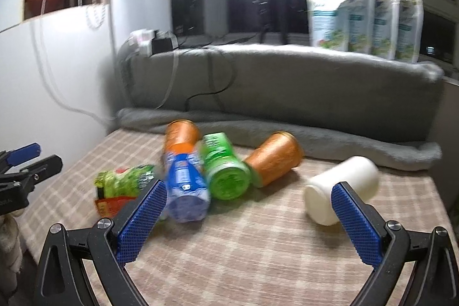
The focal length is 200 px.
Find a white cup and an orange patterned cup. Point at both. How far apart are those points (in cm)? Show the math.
White cup: pixel (358, 171), depth ~ 23.3 cm
Orange patterned cup: pixel (281, 153), depth ~ 30.9 cm
Difference across the image ~ 9.7 cm
Depth difference = 30.9 - 23.3 = 7.6 cm
Straight-line distance = sqrt(difference across the image**2 + depth difference**2) = sqrt(9.7**2 + 7.6**2) = 12.3 cm
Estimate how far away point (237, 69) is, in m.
0.405
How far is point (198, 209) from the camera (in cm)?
24.0
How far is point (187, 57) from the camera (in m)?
0.431
